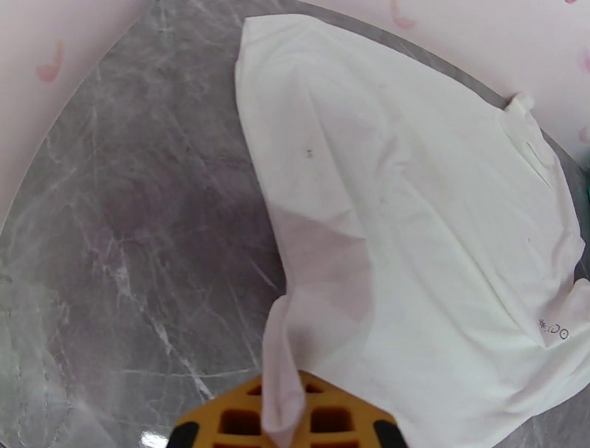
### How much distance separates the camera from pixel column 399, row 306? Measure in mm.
260 mm

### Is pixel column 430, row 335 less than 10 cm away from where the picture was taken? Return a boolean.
false

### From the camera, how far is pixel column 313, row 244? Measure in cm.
26.3 cm

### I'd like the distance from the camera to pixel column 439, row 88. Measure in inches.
14.5 in

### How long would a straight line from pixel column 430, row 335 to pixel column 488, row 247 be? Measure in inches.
5.2 in

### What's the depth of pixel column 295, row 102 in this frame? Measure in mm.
310 mm

